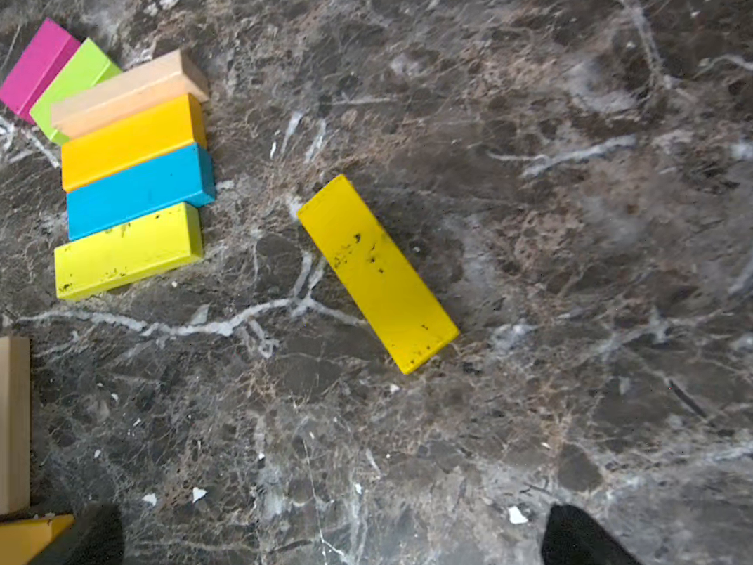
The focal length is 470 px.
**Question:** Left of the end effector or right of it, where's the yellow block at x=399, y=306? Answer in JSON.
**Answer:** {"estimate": "right"}

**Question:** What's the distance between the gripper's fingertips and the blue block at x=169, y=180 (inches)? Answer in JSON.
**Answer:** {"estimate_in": 8.3}

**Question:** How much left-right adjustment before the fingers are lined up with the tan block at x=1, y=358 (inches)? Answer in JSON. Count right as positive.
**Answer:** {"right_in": -7.6}

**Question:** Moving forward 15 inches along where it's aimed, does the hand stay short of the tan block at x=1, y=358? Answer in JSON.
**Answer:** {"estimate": false}

